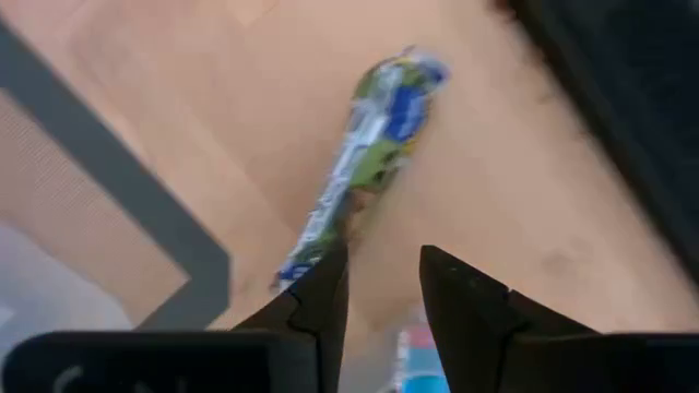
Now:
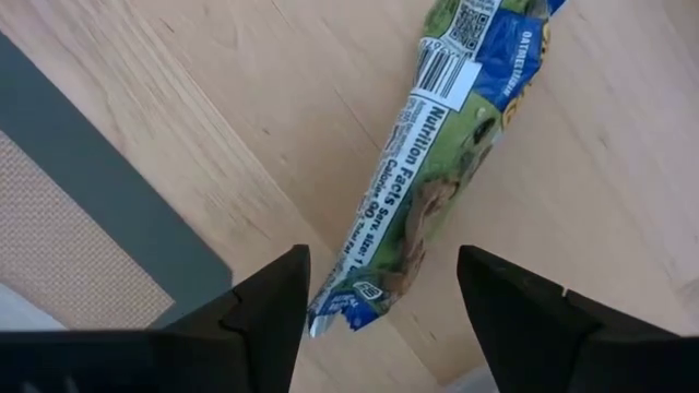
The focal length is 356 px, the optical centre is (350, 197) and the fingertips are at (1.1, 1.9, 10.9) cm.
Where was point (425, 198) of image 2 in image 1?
[353, 199]
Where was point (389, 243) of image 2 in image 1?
[329, 226]
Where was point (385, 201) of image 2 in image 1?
[326, 200]
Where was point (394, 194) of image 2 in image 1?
[331, 196]
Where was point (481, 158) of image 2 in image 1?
[390, 176]
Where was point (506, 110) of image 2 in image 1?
[406, 144]
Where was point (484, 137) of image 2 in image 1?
[390, 161]
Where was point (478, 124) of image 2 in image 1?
[387, 154]
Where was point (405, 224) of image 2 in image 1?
[340, 214]
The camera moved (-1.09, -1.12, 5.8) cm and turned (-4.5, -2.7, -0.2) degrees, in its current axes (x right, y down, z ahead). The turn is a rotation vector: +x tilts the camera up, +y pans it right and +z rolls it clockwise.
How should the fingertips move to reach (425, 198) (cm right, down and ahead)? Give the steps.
Same point in image 1: (353, 199)
Lens distortion: small
Without the rotation = (353, 199) rotated by (4.5, 2.7, 0.2) degrees = (370, 171)
Shift in x = 370 - 425 = -55 px
Pixels from centre = 370 - 350 = 20 px
Depth = (focal length * move right - pixels from centre * move ahead) / shift = (356 * (-1.09) - 20 * 5.8) / (-55) = (-388.04 - 116) / (-55) = -504.04 / (-55) = 9.2 cm
Right of the camera = (x - centre x) * depth / focal length = (425 - 350) * 9.2 / 356 = 1.9 cm
Down from the camera = (y - centre y) * depth / focal length = (198 - 197) * 9.2 / 356 = 0.0 cm
Offset = (right, down, depth) - fingertips = (1.9, 0.0, 9.2) - (1.1, 1.9, 10.9) = (0.8, -1.9, -1.7) cm
Would closing now pinch that exact spot? no
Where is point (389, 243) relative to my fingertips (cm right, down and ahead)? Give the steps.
Same point in image 1: (329, 226)
Lens distortion: small
Without the rotation = (329, 226) rotated by (4.5, 2.7, 0.2) degrees = (346, 198)
Shift in y = 198 - 243 = -45 px
Pixels from centre = 198 - 197 = 1 px
Depth = (focal length * move down - pixels from centre * move ahead) / shift = (356 * (-1.12) - 1 * 5.8) / (-45) = (-398.72 - 5.8) / (-45) = -404.52 / (-45) = 9.0 cm
Right of the camera = (x - centre x) * depth / focal length = (389 - 350) * 9.0 / 356 = 1.0 cm
Down from the camera = (y - centre y) * depth / focal length = (243 - 197) * 9.0 / 356 = 1.2 cm
Offset = (right, down, depth) - fingertips = (1.0, 1.2, 9.0) - (1.1, 1.9, 10.9) = (-0.1, -0.7, -1.9) cm
Would closing now pinch that exact spot? maybe
